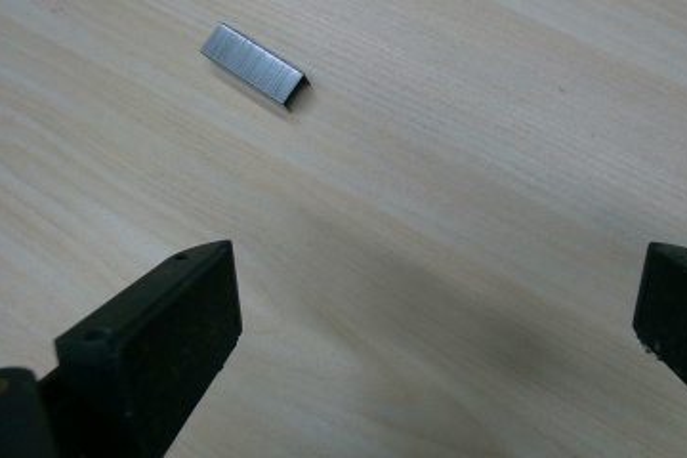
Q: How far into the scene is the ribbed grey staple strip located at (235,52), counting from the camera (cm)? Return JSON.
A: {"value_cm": 13.7}
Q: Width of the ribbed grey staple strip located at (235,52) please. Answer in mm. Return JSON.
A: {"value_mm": 13}
